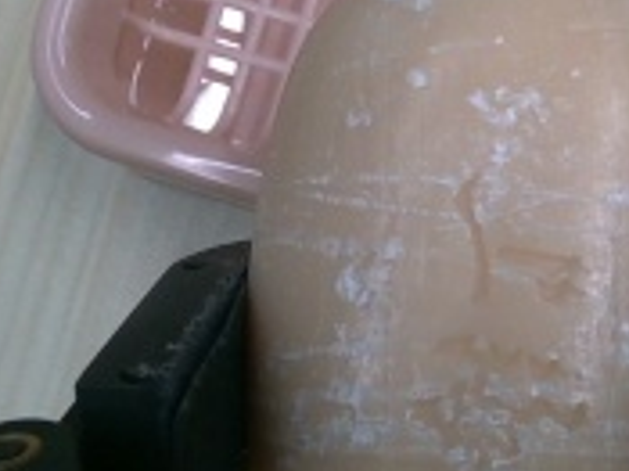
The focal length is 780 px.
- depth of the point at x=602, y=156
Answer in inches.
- ~2.8 in
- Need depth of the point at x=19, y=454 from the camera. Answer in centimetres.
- ~7.0 cm
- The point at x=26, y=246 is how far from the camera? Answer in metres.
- ~0.179 m
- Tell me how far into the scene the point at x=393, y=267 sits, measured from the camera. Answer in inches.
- ~2.9 in
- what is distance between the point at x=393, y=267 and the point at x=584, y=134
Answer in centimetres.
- ~2.2 cm
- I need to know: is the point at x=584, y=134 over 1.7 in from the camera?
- yes
